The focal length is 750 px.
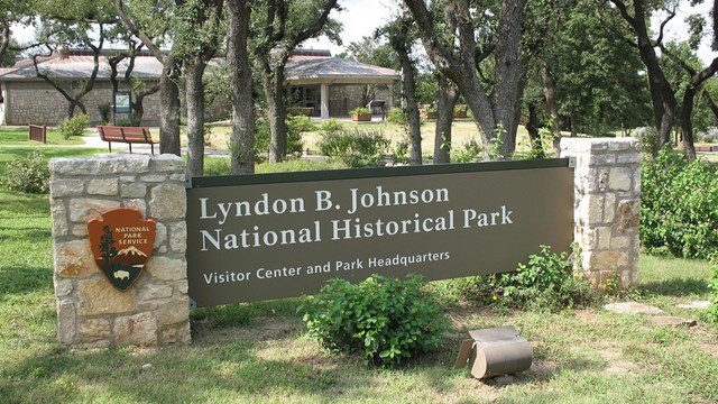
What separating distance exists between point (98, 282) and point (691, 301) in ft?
16.2

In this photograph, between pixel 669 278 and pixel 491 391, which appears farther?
pixel 669 278

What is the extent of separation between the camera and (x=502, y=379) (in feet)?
15.2

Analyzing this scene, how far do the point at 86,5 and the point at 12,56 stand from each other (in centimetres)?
3732

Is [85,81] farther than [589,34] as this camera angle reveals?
Yes

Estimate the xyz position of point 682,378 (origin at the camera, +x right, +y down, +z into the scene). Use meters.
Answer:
(2.02, 1.10, 4.69)

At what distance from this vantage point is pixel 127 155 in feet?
16.6

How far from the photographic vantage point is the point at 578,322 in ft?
19.2

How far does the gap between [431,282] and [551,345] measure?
1.51 meters

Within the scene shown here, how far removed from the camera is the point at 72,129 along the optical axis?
31.0 m

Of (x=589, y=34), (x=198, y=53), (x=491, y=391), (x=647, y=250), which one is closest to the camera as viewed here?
(x=491, y=391)

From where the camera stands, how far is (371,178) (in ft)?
19.3

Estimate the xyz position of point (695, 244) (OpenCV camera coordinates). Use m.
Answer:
(3.85, 0.48, 8.61)

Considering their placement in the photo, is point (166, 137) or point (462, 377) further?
point (166, 137)

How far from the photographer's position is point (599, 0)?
22312mm

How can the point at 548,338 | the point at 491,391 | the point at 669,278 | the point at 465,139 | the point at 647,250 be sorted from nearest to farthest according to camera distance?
the point at 491,391
the point at 548,338
the point at 669,278
the point at 647,250
the point at 465,139

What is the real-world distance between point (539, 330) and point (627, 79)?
116 feet

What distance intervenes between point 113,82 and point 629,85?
88.5 feet

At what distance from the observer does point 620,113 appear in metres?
37.1

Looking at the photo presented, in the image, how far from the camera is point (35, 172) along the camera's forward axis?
1367cm

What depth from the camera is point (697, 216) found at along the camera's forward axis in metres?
8.55

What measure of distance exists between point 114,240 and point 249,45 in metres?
15.0

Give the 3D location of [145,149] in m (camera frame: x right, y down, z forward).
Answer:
(-6.97, -1.70, 24.53)
